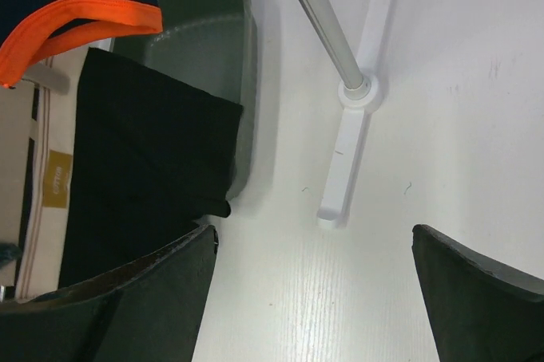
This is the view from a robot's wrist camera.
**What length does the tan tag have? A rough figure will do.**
6 centimetres

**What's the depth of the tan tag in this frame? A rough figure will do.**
34 centimetres

